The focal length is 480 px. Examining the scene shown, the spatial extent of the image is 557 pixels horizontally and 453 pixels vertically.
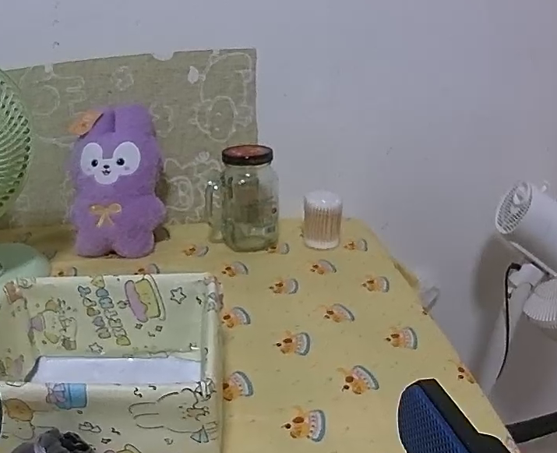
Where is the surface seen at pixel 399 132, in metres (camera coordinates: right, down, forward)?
(0.207, -0.157, 0.788)

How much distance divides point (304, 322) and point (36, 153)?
0.508 meters

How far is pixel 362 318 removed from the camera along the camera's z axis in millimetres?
535

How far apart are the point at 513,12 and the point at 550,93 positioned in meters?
0.173

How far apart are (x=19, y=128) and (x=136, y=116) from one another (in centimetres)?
22.0

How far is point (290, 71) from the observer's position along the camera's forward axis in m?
0.725

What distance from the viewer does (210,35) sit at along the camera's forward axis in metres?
0.685

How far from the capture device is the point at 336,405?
0.402 meters

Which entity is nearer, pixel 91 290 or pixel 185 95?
pixel 91 290

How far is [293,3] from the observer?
2.249 feet

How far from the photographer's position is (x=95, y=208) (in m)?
0.644

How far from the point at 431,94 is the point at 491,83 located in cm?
12.9

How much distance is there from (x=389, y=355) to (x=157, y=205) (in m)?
0.389

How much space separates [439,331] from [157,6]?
590 millimetres

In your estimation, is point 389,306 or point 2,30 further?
point 2,30

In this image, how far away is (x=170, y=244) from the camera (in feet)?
2.350

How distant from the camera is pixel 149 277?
16.30 inches

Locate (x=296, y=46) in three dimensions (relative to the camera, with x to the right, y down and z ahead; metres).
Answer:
(0.034, -0.279, 0.712)

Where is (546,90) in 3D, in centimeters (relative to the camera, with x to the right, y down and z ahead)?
(52.8, -26.0, 80.2)

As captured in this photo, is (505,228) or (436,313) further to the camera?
(436,313)

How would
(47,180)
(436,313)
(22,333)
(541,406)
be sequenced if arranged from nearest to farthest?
1. (22,333)
2. (47,180)
3. (436,313)
4. (541,406)

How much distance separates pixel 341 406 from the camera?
40.0 centimetres

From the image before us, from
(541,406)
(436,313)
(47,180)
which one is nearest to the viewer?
(47,180)
